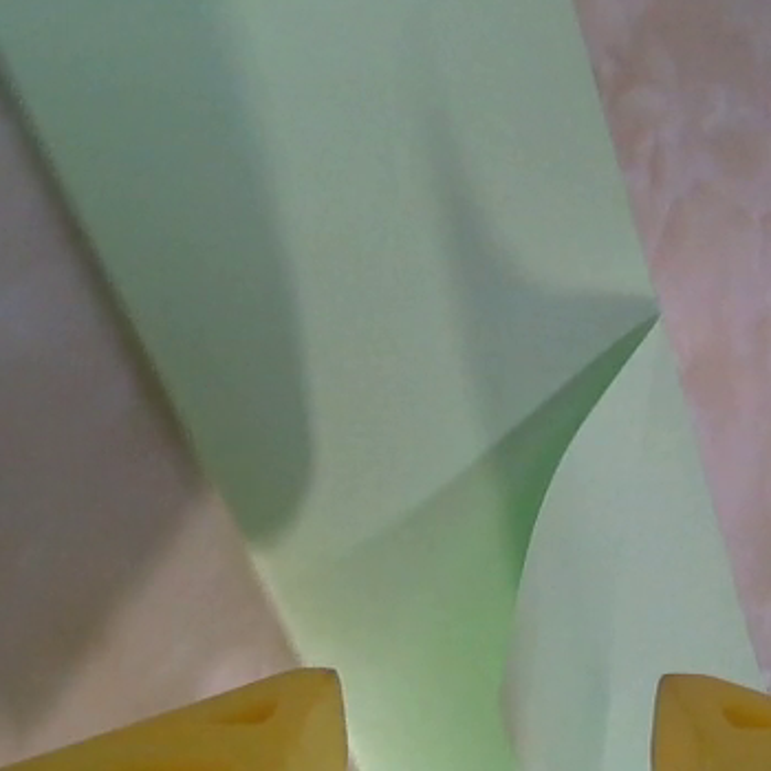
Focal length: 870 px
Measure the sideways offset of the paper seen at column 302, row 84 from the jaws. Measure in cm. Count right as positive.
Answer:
-2.5
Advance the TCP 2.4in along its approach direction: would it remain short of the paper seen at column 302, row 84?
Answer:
no
